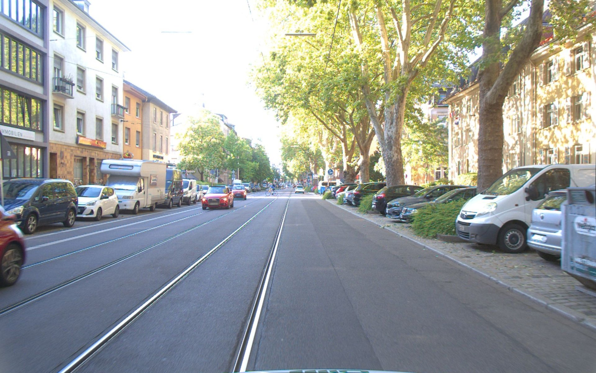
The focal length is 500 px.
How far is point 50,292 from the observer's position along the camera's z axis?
7265 millimetres

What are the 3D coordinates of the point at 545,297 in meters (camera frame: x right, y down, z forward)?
(3.42, 1.54, 7.07)

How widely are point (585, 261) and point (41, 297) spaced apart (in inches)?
300

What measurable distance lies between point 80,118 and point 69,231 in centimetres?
2283

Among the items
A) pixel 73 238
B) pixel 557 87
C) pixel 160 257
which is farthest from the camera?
pixel 557 87

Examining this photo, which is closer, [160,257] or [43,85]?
[160,257]

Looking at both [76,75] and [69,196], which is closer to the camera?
[69,196]

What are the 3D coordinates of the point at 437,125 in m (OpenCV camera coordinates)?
(19.03, -7.81, 70.96)

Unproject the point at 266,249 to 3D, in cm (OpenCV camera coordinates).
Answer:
(-86, 150, 1200)

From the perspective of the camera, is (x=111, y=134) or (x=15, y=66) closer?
(x=15, y=66)

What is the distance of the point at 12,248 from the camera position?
7548 millimetres

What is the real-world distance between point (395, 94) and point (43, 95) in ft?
71.0

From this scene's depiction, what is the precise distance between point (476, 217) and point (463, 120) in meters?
41.9

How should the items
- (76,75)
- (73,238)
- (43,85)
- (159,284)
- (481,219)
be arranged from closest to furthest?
(159,284)
(481,219)
(73,238)
(43,85)
(76,75)

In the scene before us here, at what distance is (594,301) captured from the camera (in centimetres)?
679

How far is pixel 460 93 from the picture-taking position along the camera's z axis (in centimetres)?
5042

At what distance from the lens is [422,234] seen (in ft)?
49.4

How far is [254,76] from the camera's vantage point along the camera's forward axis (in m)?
44.0

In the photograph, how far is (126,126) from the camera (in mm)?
47343

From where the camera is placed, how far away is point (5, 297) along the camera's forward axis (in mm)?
6884

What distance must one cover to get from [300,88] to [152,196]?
18.8m

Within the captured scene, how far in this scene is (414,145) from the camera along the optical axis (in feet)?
209

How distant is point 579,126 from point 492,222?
24.4 meters
